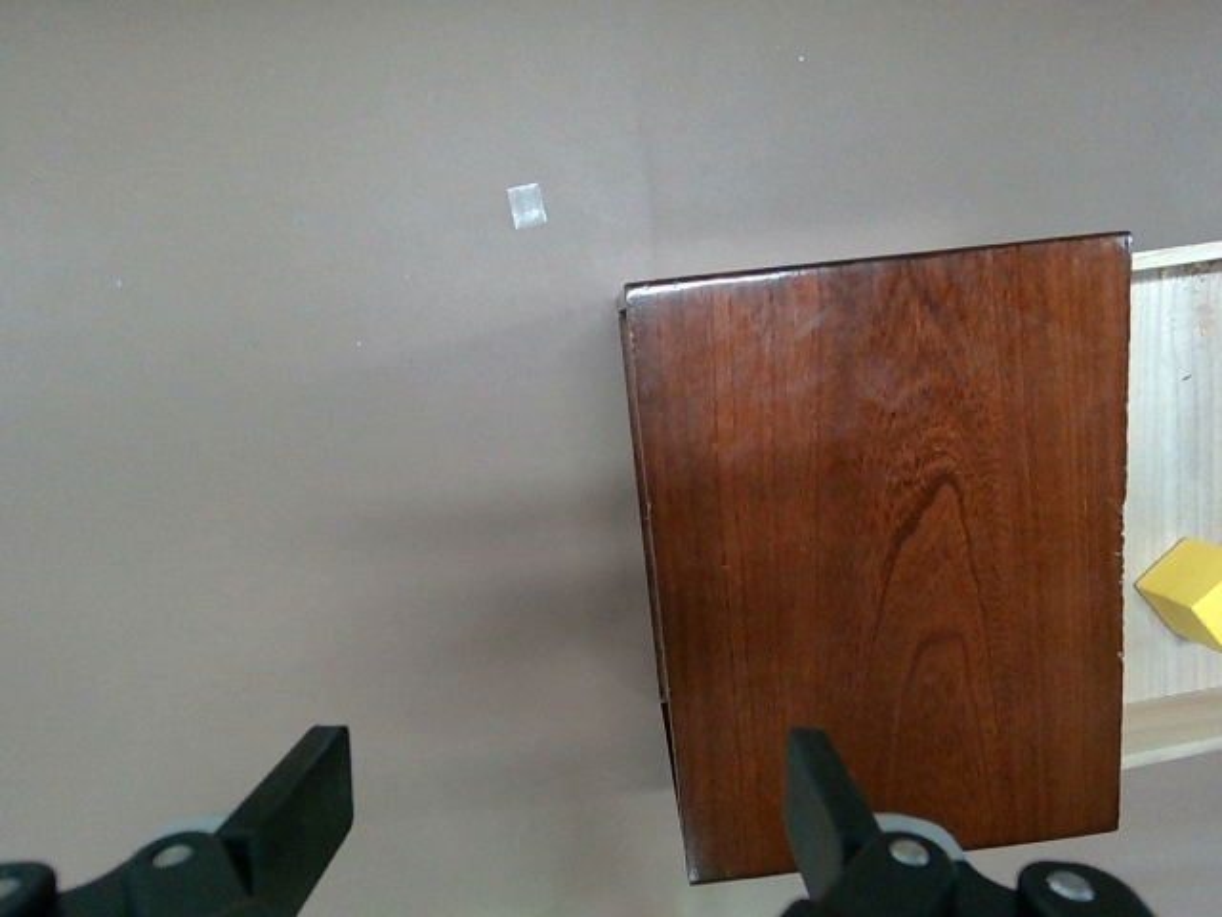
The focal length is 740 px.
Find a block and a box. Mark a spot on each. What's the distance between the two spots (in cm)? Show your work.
Block: at (1190, 587), depth ≈ 47.4 cm
Box: at (896, 554), depth ≈ 39.4 cm
Gap in the image plane ≈ 22.4 cm
Depth gap = 47.4 - 39.4 = 8.0 cm
Straight-line distance = sqrt(gap in the image plane^2 + depth gap^2) = sqrt(22.4^2 + 8.0^2) = 23.8 cm
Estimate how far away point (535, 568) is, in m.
0.61
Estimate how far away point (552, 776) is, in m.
0.64
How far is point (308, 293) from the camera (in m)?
0.56
